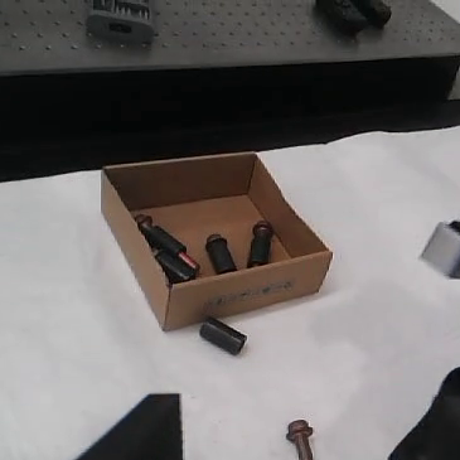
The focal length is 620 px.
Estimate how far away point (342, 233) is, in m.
0.627
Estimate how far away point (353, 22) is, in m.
0.805
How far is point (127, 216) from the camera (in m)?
0.495
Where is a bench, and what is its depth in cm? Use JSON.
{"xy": [11, 329], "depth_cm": 45.3}
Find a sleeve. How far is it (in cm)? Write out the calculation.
Location: (222, 337)
Edges: (201, 325), (243, 347)
Size in the image = sqrt((243 - 201)**2 + (347 - 325)**2) = 47 px
Physical size ~ 3.7 cm
Distance = focal length * physical size / size in the image = 620 * 3.7 / 47 = 48.8 cm
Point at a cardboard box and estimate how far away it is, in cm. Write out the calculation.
Location: (241, 296)
Edges: (123, 253), (294, 211)
Size in the image = sqrt((294 - 123)**2 + (253 - 211)**2) = 176 px
Physical size ~ 15.5 cm
Distance = focal length * physical size / size in the image = 620 * 15.5 / 176 = 54.6 cm
